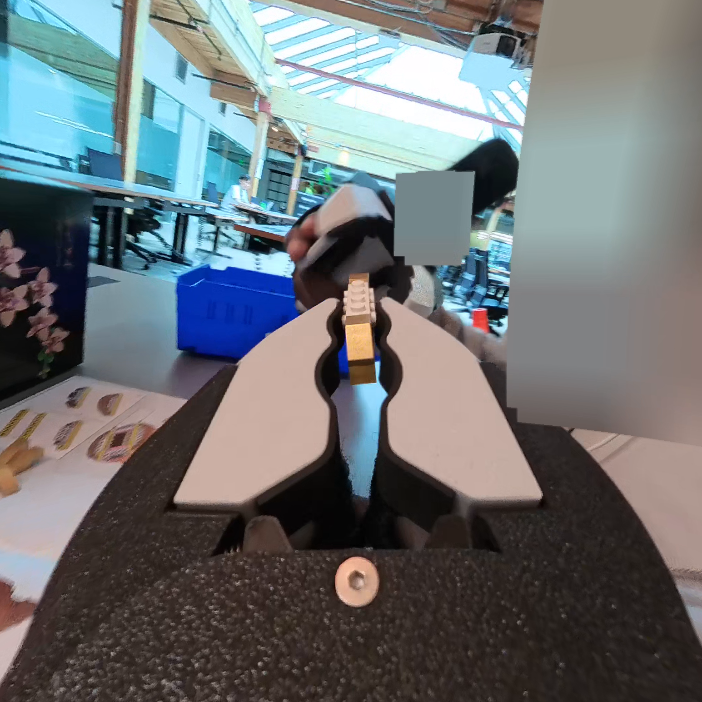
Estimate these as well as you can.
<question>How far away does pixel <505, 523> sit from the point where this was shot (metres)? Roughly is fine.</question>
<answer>0.06 m</answer>
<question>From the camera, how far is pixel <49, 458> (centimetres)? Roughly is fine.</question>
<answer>28 cm</answer>
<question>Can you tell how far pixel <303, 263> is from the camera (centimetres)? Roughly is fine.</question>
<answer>21 cm</answer>
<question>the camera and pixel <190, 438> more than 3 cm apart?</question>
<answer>Yes</answer>
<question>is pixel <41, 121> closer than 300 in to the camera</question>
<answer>Yes</answer>
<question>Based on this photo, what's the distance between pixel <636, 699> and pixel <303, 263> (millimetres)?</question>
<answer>203 mm</answer>
